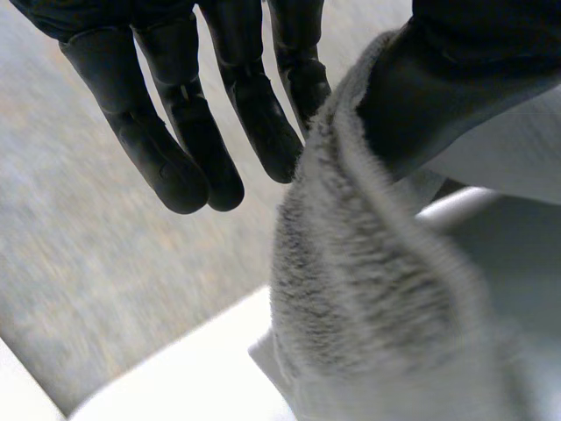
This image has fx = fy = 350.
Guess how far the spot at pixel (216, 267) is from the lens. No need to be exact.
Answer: 55 centimetres
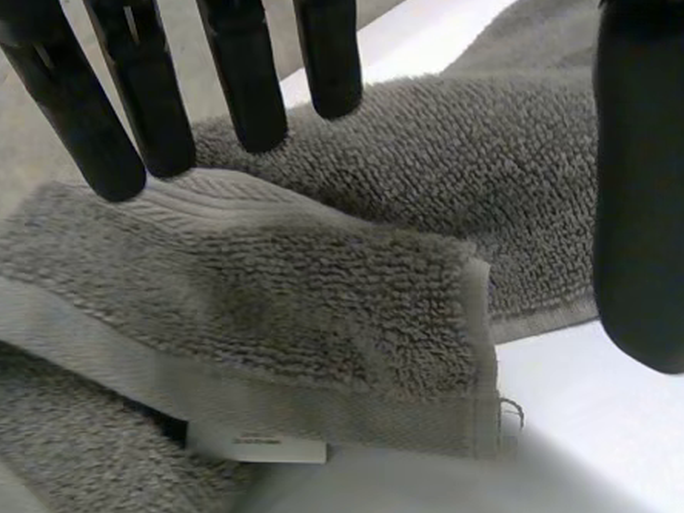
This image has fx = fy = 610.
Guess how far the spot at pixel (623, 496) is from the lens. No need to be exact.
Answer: 16 centimetres
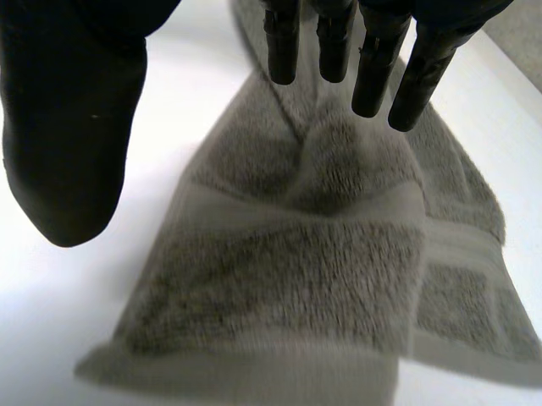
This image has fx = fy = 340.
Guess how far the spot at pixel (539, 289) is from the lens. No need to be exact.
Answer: 29 centimetres
